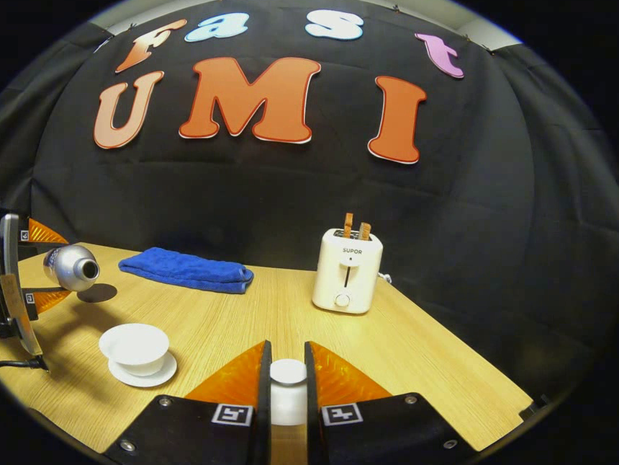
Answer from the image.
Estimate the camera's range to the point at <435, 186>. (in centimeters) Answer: About 58.3 centimeters
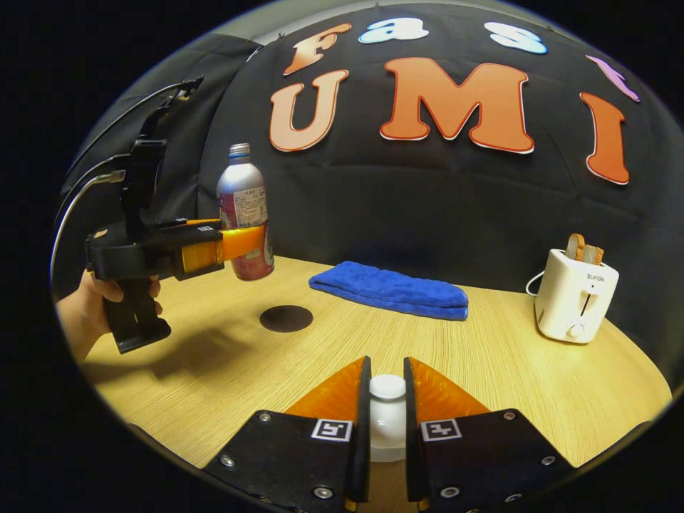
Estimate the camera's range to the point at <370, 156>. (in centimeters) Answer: About 53.4 centimeters
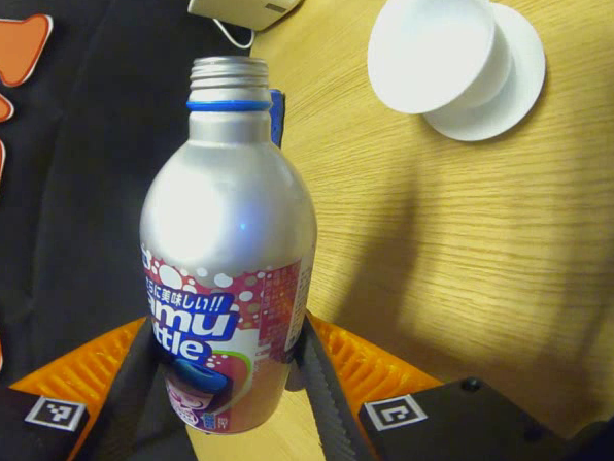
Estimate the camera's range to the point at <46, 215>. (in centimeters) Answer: About 38.3 centimeters
